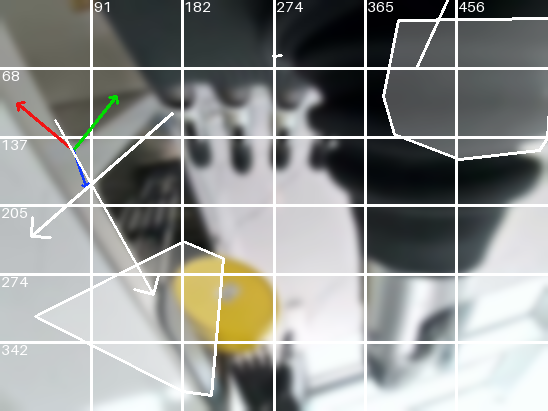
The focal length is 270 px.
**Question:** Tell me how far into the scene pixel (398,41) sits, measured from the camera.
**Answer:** Pixel (398,41) sits 1.8 inches from the camera.

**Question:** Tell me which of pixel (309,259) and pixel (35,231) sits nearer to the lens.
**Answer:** Of pixel (309,259) and pixel (35,231), the one in front from the camera's view is pixel (35,231).

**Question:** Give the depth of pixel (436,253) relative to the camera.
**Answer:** The range from the camera to pixel (436,253) is 2.4 inches.

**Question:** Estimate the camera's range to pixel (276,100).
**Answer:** Pixel (276,100) lies at roughly 5.1 inches from the camera.

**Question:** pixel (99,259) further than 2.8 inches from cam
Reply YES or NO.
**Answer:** YES

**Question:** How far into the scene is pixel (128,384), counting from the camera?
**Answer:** Seen from the camera, pixel (128,384) lies at a depth of 6.0 inches.

